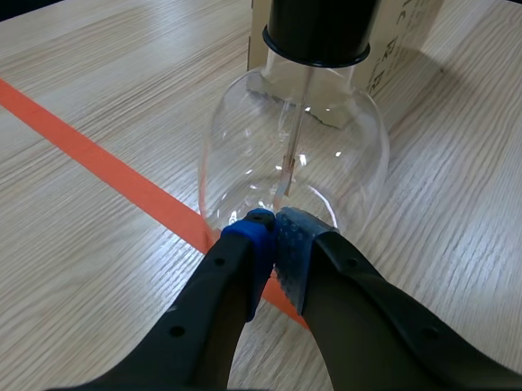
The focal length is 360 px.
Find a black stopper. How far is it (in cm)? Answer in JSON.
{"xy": [321, 23], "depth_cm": 11.3}
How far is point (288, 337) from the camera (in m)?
0.177
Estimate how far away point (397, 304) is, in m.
0.075
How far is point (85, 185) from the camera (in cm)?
23.1
